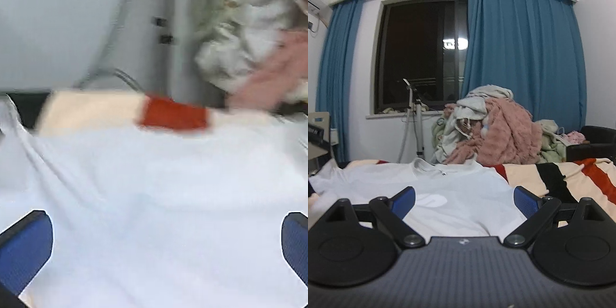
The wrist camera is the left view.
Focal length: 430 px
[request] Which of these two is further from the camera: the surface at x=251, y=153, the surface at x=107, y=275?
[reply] The surface at x=251, y=153.
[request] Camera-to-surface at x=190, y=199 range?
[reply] 16.3 inches.
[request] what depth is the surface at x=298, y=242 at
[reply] 4.9 inches.
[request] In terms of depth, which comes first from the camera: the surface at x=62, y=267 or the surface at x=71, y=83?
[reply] The surface at x=62, y=267.
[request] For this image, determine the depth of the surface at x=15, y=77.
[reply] 66.5 inches.
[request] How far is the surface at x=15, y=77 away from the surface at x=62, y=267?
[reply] 59.2 inches.
